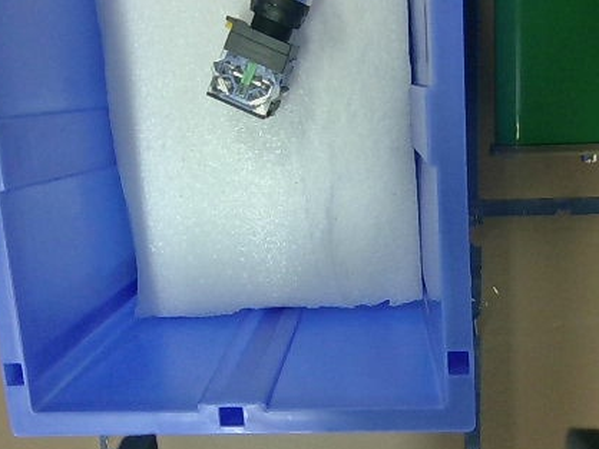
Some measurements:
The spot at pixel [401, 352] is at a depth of 32.1 cm.
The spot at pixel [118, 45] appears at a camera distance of 36.2 cm.
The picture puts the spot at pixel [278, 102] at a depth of 34.7 cm.
